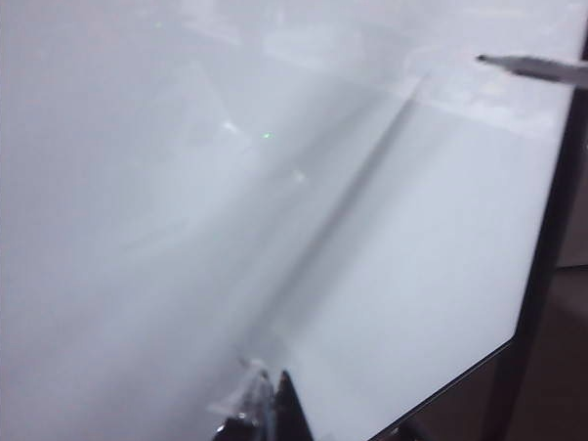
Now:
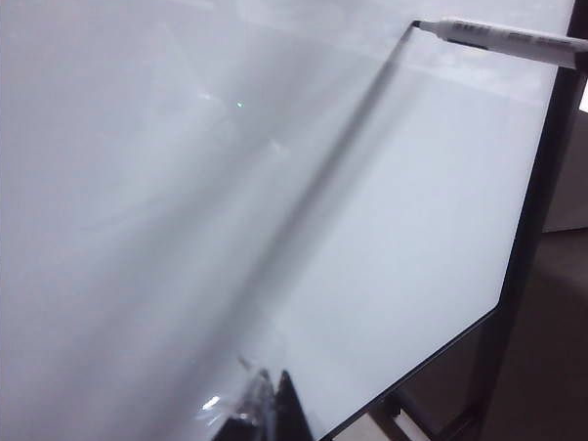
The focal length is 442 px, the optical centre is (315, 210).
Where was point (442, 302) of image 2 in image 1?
[456, 333]
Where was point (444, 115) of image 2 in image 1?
[460, 150]
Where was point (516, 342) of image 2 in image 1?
[530, 378]
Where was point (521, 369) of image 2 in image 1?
[535, 406]
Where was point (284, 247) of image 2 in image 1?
[302, 272]
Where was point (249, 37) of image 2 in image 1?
[279, 76]
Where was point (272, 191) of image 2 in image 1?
[293, 218]
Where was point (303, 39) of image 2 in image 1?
[328, 78]
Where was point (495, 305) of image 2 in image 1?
[511, 336]
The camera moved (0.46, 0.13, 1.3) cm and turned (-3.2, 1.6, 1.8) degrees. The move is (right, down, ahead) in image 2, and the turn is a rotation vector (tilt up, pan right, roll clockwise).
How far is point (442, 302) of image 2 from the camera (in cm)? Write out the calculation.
In image 1: (456, 333)
Lens distortion: small
Corrected for the turn = (456, 333) rotated by (3.2, -1.6, -1.8) degrees = (444, 302)
Parallax in x = 444 - 442 = 2 px, too small to triangulate
Depth ≈ 54.7 cm
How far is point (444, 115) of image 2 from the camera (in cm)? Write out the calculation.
In image 1: (460, 150)
Lens distortion: small
Corrected for the turn = (460, 150) rotated by (3.2, -1.6, -1.8) degrees = (445, 121)
Parallax in y = 121 - 115 = 6 px, too small to triangulate
Depth ≈ 37.2 cm
